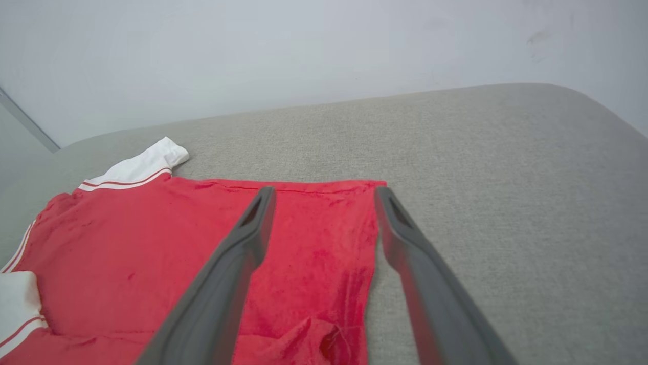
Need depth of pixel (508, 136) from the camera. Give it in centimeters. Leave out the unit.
29.0
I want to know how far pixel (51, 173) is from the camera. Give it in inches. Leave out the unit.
17.7
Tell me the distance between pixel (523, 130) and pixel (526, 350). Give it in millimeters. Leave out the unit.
248
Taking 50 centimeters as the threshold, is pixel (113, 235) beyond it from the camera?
Nope
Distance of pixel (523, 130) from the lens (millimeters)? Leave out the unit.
295
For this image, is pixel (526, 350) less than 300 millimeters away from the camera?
Yep
